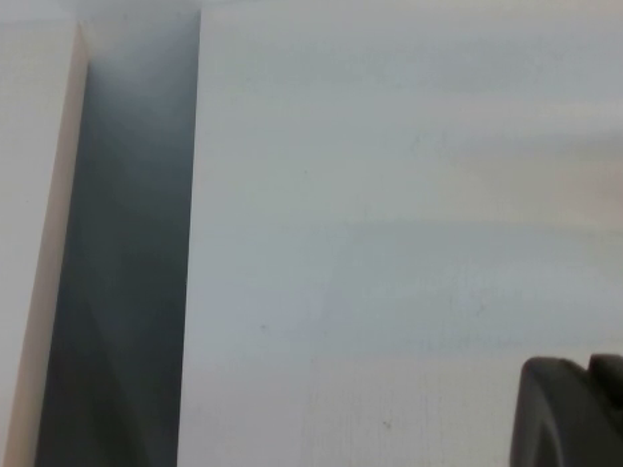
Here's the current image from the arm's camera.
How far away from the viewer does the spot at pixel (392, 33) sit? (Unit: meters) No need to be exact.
0.54m.

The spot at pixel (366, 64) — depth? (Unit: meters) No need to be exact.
0.51m.

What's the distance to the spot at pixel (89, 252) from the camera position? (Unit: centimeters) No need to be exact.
78cm.

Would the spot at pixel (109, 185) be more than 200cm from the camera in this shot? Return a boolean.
False

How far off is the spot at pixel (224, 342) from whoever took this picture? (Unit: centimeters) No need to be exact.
34cm.

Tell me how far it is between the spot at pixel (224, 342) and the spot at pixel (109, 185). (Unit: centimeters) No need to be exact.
42cm.

